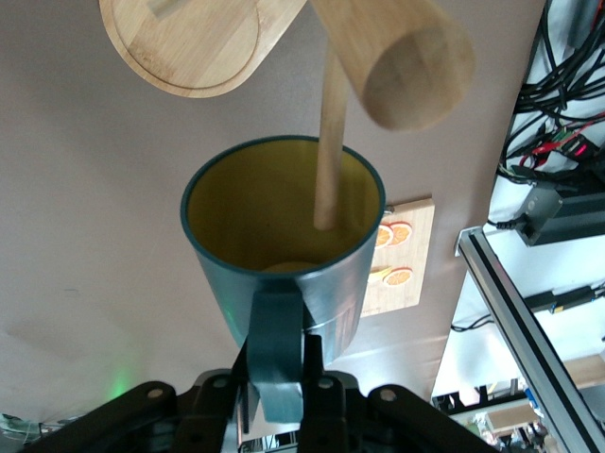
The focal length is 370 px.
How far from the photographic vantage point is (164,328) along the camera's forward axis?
72.9 cm

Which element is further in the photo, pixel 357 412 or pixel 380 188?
pixel 380 188

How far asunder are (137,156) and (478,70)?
1.288 ft

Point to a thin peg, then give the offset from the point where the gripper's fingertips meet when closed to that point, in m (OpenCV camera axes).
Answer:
[330, 142], offset (0.020, -0.096, -0.024)

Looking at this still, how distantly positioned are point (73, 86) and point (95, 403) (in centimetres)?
94.3

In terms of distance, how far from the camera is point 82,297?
60.3cm

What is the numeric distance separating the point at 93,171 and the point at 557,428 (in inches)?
25.23

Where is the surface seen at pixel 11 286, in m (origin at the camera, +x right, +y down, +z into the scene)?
(-0.446, 0.085, 0.552)

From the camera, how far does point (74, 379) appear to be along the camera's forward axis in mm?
841

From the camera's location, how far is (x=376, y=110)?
0.320 feet

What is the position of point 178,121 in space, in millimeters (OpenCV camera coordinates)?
(-135, -117, 389)

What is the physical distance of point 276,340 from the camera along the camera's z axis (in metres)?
0.111

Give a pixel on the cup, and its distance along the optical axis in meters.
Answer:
(284, 244), 0.201 meters

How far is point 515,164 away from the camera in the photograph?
0.535 m

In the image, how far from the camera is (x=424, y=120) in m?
0.104

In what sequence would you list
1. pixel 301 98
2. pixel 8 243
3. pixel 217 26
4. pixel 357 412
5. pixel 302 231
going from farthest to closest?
1. pixel 8 243
2. pixel 301 98
3. pixel 217 26
4. pixel 302 231
5. pixel 357 412

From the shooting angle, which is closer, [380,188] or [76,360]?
[380,188]

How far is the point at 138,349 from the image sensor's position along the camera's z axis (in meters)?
0.780

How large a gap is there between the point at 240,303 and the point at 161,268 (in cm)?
49.0
